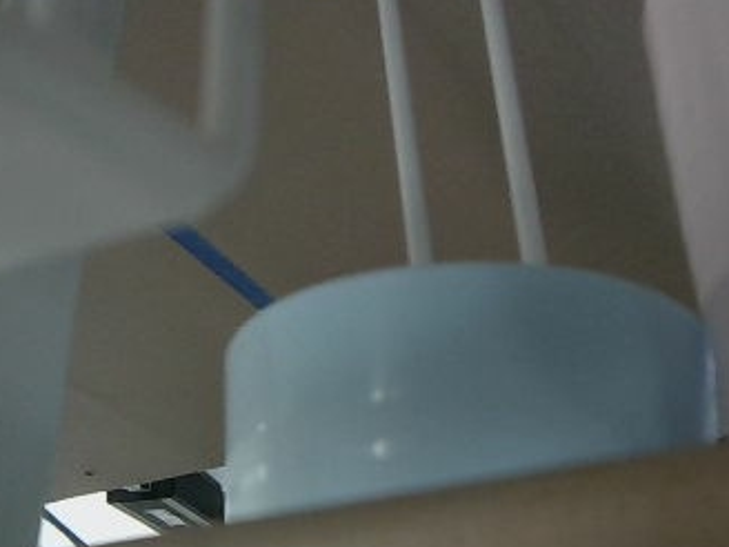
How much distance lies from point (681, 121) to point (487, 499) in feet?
0.275

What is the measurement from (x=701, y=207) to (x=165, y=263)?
252 mm

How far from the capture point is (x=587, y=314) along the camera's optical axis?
0.350 feet

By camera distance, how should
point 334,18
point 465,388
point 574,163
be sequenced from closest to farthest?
point 465,388 < point 334,18 < point 574,163

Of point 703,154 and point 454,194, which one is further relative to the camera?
point 454,194

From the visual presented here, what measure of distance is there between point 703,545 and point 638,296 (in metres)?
0.048

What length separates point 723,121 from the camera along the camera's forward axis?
130mm

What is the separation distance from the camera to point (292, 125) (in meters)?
0.295

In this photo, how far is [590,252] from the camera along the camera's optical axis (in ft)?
1.145

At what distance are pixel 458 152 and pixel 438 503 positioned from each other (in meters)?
0.234

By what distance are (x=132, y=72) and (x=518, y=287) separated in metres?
0.198

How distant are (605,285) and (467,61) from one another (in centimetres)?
17.3

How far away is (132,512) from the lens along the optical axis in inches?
30.95

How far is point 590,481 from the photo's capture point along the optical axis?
7.3 centimetres

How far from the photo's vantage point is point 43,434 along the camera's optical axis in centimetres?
12.0

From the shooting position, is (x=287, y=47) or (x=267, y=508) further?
(x=287, y=47)

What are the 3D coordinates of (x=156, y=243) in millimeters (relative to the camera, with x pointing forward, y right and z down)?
(349, -70, -10)

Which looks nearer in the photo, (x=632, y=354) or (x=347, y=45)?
(x=632, y=354)

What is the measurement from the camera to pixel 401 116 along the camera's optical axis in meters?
0.168

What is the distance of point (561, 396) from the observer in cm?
10.3

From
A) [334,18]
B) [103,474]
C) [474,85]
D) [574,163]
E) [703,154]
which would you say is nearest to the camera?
[703,154]

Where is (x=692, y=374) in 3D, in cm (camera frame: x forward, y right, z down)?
(11.7, 3.7, 1.2)

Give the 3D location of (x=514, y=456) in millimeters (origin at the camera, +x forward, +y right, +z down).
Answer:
(100, 15, 18)
